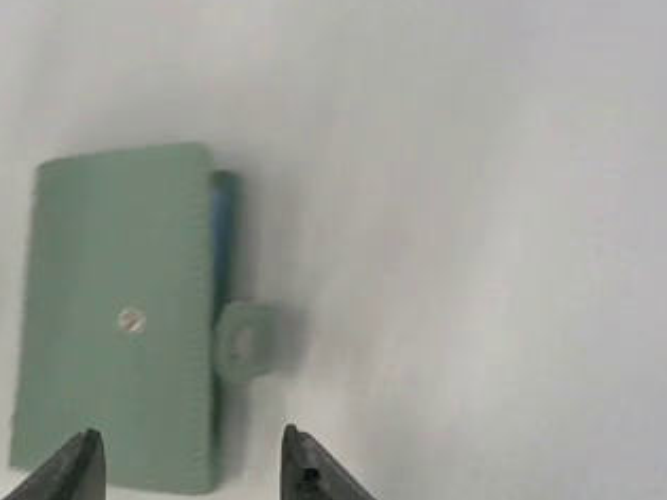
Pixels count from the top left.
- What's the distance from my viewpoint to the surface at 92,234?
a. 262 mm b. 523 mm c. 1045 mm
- a. 262 mm
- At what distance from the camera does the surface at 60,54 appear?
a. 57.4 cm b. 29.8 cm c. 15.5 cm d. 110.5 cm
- b. 29.8 cm
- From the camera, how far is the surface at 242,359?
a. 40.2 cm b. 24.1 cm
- b. 24.1 cm
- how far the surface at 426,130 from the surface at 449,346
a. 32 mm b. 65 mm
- b. 65 mm
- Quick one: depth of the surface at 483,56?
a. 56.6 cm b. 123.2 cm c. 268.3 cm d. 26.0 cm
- d. 26.0 cm
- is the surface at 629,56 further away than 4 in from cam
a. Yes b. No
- a. Yes
